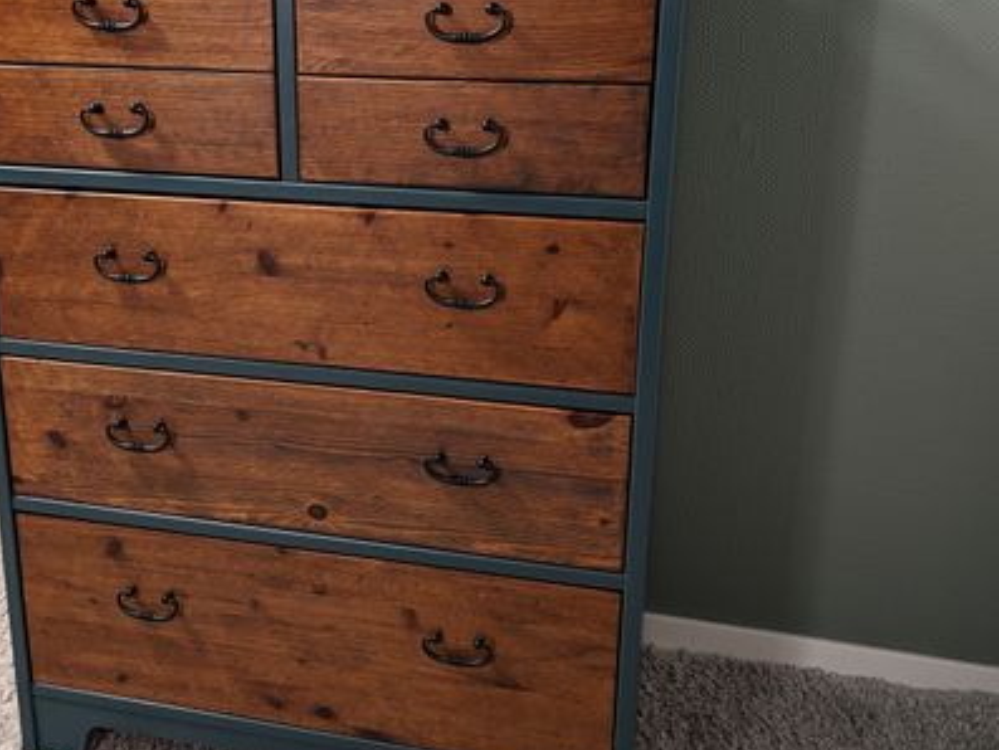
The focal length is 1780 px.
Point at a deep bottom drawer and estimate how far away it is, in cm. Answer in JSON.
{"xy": [325, 643], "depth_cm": 209.8}
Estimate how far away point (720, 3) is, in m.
2.22
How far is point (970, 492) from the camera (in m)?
2.32
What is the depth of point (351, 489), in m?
2.03
